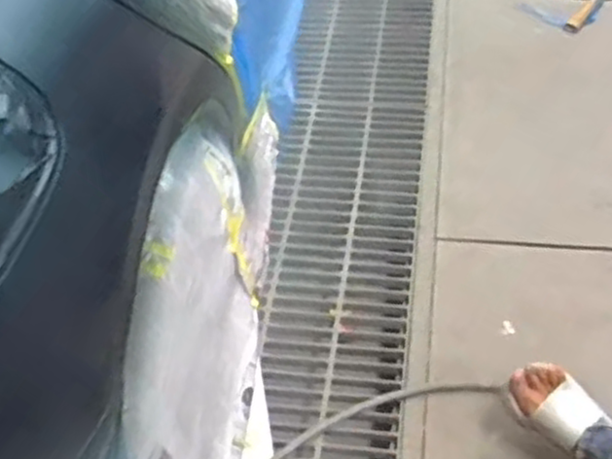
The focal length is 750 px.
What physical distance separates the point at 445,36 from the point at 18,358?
62.95 inches

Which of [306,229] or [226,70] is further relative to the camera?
[306,229]

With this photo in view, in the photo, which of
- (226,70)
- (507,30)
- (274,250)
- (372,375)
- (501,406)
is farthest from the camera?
(507,30)

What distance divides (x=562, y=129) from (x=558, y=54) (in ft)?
0.894

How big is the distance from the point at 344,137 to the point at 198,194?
889 mm

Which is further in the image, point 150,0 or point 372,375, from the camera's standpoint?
point 372,375

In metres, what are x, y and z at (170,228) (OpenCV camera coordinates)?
(-0.170, -0.002, 0.960)

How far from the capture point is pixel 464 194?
67.50 inches

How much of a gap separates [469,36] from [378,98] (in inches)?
13.78

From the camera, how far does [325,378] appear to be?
4.848 feet

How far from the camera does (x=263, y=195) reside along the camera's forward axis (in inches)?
60.17

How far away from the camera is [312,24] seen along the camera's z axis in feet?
6.863

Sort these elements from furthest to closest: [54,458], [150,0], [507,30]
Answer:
[507,30] → [150,0] → [54,458]

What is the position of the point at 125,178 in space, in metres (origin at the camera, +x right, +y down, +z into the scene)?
(-0.203, -0.057, 0.856)

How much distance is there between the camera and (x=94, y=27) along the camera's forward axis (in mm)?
819

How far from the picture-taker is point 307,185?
5.881ft

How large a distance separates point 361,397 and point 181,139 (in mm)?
668

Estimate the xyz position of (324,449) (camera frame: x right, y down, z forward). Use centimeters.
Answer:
(3.4, 40.6, 137.9)

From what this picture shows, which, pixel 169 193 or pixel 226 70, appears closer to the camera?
pixel 169 193

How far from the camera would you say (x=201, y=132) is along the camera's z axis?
3.645 ft

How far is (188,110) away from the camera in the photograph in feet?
3.429

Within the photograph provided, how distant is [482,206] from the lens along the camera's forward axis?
5.559 ft

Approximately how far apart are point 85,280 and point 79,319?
0.136 feet
